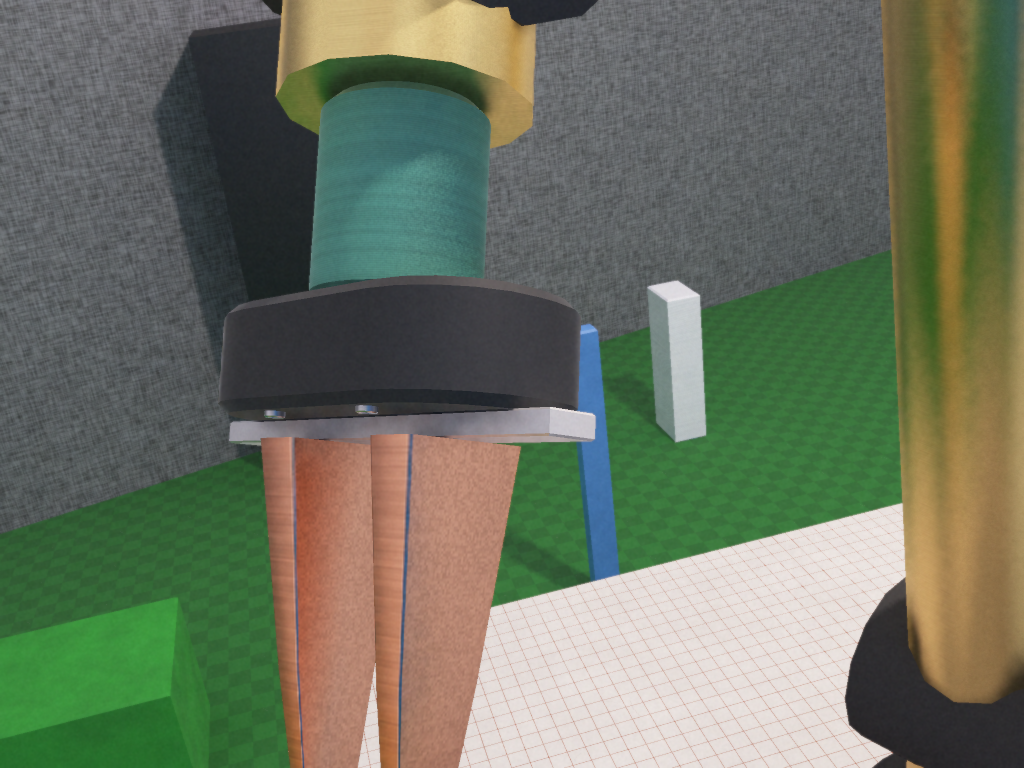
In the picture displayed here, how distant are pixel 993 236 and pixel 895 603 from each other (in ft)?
0.70

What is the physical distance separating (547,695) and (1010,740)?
31.7 cm

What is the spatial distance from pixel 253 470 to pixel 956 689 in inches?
95.31

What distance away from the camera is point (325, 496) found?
0.25 m

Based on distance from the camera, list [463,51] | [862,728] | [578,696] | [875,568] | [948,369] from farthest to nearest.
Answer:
1. [875,568]
2. [578,696]
3. [862,728]
4. [948,369]
5. [463,51]

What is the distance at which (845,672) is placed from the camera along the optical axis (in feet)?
2.17

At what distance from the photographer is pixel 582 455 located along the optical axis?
1833 mm

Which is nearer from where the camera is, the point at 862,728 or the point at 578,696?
the point at 862,728

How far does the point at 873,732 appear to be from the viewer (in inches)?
18.91

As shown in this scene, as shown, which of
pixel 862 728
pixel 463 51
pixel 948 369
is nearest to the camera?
pixel 463 51

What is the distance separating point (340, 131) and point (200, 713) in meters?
1.67

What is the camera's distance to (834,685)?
651mm

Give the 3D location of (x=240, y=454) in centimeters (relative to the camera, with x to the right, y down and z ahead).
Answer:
(-74.2, 19.3, 277.4)

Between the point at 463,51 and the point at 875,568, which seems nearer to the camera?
the point at 463,51

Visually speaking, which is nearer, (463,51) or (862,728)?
(463,51)

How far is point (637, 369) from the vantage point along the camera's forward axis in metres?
3.01

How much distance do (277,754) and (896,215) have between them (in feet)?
5.21

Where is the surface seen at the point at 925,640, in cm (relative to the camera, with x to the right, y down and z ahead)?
(18.0, 11.1, 44.1)

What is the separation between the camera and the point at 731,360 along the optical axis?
2994mm

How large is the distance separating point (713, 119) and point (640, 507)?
1.49 metres

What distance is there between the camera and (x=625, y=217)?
3.15m

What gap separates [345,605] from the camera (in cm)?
25.6

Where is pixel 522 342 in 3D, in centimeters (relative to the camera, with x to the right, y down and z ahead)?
(0.2, -0.9, 21.6)
